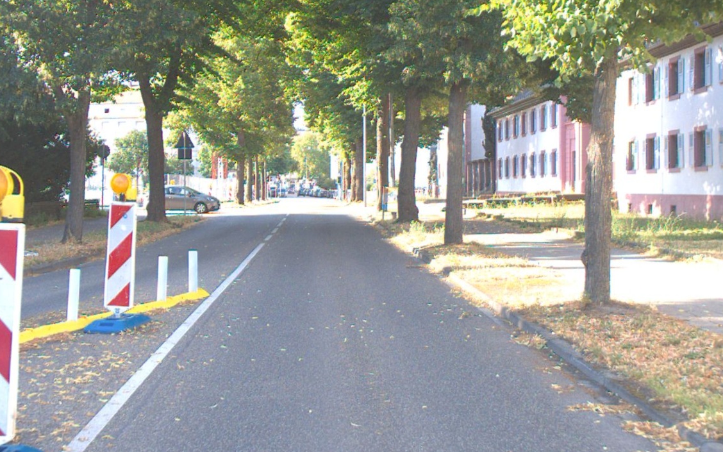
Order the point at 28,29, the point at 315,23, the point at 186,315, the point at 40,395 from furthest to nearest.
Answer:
the point at 315,23 → the point at 28,29 → the point at 186,315 → the point at 40,395

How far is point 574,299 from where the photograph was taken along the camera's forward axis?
12591 mm

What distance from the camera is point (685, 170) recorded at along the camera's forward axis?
142 feet

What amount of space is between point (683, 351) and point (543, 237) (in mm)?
18014

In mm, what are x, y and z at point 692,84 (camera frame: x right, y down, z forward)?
(13469, -5479, 41976)

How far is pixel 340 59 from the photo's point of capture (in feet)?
151

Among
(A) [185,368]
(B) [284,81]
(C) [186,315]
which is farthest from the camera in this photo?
(B) [284,81]

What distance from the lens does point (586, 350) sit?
30.5 feet

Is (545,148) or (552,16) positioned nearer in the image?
(552,16)

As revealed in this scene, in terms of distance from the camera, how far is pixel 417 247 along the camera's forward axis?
24.1 m

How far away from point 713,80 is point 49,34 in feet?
90.4

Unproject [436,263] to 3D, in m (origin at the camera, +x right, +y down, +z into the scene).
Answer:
(1.40, 0.65, 19.28)

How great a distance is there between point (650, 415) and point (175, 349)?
450 cm

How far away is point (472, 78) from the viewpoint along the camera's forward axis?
70.4ft

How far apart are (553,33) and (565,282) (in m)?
4.61

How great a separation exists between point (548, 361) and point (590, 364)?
25.9 inches

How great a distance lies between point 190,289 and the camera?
50.2 ft

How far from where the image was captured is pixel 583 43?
11.4m

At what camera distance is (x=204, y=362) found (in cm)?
893

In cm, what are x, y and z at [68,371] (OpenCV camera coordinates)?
(-237, 112, 840)

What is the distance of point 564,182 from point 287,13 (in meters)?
29.8

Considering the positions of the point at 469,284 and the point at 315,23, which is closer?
the point at 469,284

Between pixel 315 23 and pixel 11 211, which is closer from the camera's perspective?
pixel 11 211
